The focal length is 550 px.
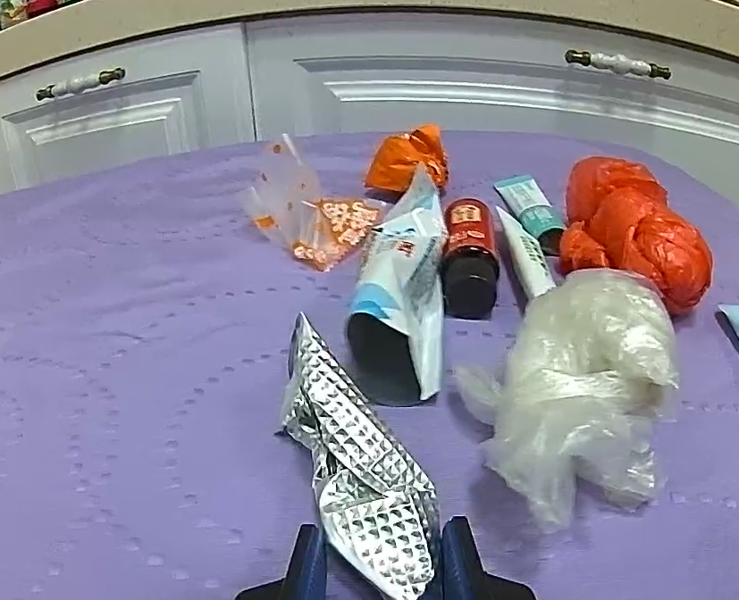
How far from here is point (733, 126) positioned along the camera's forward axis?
53.0cm

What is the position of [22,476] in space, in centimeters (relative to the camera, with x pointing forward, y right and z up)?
(14.1, -11.0, -5.0)

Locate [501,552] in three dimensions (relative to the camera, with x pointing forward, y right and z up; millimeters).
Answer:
(118, 32, -59)

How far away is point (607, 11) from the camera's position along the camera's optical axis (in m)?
0.47

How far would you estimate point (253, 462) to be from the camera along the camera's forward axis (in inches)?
5.74

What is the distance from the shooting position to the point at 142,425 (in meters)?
0.16

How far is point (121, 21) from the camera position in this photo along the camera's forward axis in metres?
0.51

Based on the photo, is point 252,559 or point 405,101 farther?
point 405,101

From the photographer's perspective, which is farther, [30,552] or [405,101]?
[405,101]

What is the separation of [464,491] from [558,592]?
37 millimetres

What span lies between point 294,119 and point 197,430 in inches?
19.57

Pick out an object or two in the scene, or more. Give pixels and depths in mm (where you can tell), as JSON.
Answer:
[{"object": "blue-white pouch", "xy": [402, 289], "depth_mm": 174}, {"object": "clear plastic bag", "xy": [581, 396]}, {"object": "red plastic bag", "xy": [634, 236], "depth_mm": 198}, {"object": "orange wrapper", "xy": [407, 160]}, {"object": "dark bottle", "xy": [469, 254], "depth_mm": 212}, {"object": "crumpled silver foil wrapper", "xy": [366, 468], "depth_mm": 124}]

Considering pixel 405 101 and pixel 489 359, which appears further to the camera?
pixel 405 101

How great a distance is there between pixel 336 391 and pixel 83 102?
610 millimetres

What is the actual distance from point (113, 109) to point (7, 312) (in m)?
0.43

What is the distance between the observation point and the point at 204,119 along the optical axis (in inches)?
22.88

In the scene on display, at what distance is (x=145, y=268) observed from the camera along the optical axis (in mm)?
255

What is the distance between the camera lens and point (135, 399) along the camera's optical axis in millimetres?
171
